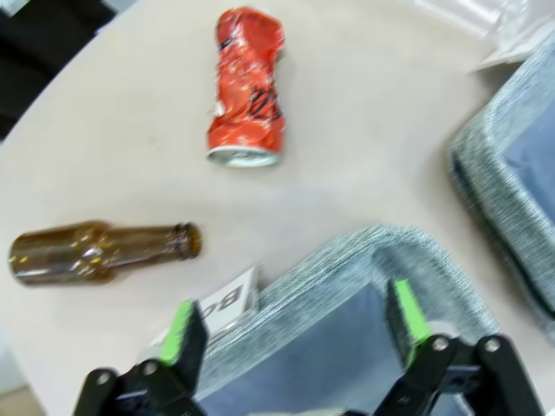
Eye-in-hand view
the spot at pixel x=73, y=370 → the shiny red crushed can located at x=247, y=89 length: 323 millimeters
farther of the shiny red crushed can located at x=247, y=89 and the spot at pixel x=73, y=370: the spot at pixel x=73, y=370
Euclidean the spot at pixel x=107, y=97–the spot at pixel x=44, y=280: 188 millimeters
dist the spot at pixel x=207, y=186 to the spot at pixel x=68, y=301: 190 millimeters
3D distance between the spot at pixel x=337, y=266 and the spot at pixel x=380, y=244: 26 millimeters
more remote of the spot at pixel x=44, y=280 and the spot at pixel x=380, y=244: the spot at pixel x=44, y=280
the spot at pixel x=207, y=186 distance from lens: 268 millimeters
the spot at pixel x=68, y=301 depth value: 282 millimeters
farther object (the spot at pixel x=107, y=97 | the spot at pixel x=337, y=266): the spot at pixel x=107, y=97
